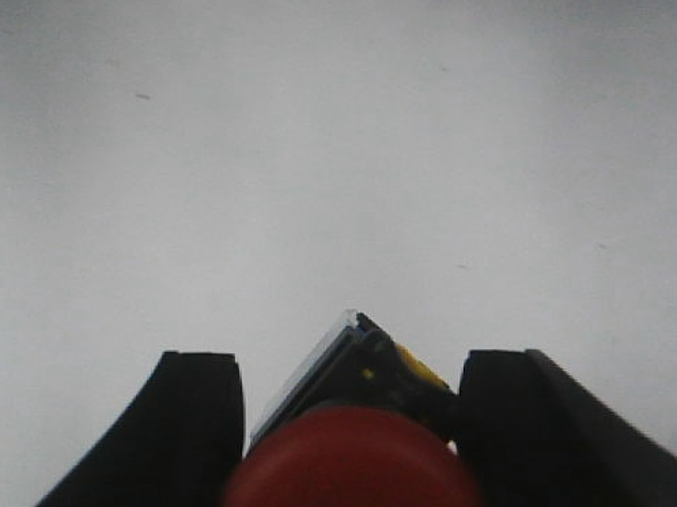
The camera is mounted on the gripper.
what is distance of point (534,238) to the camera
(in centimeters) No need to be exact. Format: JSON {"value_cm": 27}
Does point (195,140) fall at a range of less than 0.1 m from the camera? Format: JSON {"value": false}
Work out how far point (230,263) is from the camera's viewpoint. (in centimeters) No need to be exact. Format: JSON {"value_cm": 28}
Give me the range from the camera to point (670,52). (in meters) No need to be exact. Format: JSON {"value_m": 0.27}
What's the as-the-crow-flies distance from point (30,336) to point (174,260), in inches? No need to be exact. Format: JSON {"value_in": 3}
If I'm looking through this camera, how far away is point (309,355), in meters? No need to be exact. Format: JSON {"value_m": 0.28}
